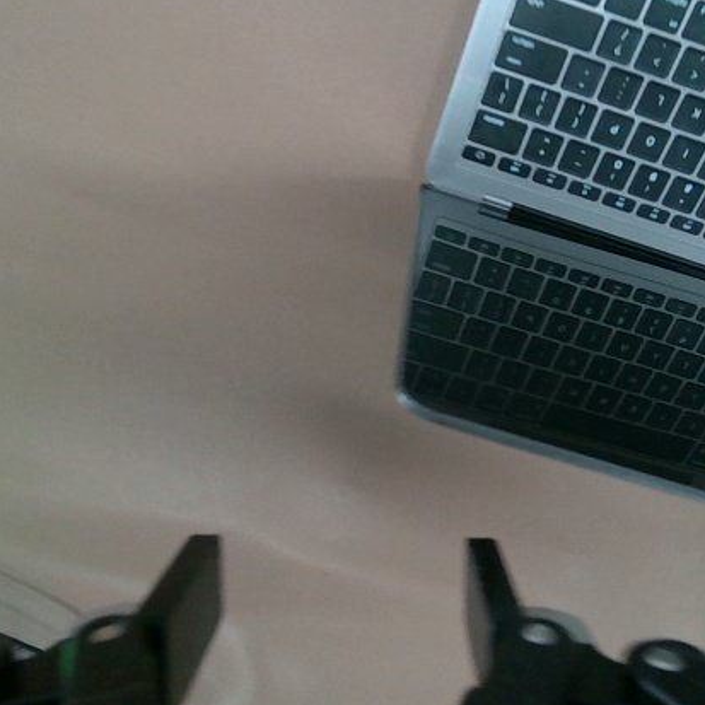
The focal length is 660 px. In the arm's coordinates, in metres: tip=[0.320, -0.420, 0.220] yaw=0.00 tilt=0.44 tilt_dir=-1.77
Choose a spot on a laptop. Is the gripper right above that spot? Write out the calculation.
Laptop: pixel (670, 275)
Going straight down, the gripper lands at: (399, 231)
Error right in the image ≈ 0.145 m
Error up in the image ≈ -0.022 m
Image right, in the arm's axes = (cos(yaw), sin(yaw)) = (cos(0.00), sin(0.00)) = (1.000, 0.000)
Image up, in the arm's axes = (-sin(yaw), cos(yaw)) = (0.000, 1.000)
Move = error right × image right + error up × image up = 0.145 × (1.000, 0.000) + (-0.022) × (0.000, 1.000) = (0.145, -0.022) m
Target = tip + move = (0.320, -0.420) + (0.145, -0.022) = (0.465, -0.442) m
Distance to move = √(0.145² + (-0.022)²) = 0.147 m
Lined up (within 0.02 m)? 0.147 ≥ 0.02, so no
